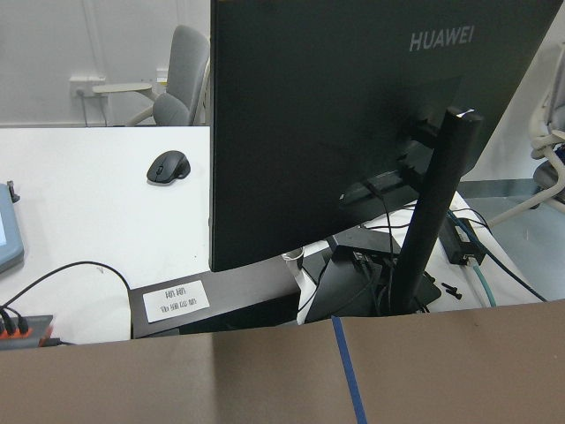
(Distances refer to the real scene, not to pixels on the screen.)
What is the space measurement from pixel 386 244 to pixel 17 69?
2.15 metres

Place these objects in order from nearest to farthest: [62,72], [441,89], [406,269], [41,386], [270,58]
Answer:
[270,58], [41,386], [441,89], [406,269], [62,72]

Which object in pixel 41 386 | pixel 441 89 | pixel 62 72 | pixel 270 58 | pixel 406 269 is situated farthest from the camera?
pixel 62 72

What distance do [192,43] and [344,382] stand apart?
3.748 feet

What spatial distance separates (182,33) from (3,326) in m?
1.08

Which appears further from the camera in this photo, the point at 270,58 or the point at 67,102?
the point at 67,102

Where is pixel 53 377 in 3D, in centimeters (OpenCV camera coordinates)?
(-23.8, 17.2, 42.0)

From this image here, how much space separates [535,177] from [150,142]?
1569mm

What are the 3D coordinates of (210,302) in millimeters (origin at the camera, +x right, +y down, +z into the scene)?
(-99, 124, 552)

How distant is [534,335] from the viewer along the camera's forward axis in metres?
0.51

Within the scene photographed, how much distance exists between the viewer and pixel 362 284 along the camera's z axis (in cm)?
63.2

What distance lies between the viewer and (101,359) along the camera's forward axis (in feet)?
1.44

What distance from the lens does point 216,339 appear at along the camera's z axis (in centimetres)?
46.9

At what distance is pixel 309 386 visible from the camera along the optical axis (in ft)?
1.43

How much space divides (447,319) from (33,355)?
0.48m

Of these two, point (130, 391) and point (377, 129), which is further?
point (377, 129)

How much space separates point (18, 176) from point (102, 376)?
1.970 ft

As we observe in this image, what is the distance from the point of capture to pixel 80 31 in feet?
6.46

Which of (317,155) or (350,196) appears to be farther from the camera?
(350,196)

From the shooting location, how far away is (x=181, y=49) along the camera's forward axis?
1.34m

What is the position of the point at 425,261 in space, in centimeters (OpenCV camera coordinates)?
(19.5, 6.9, 56.3)

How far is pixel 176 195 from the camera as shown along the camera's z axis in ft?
2.73

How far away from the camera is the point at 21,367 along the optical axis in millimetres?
426
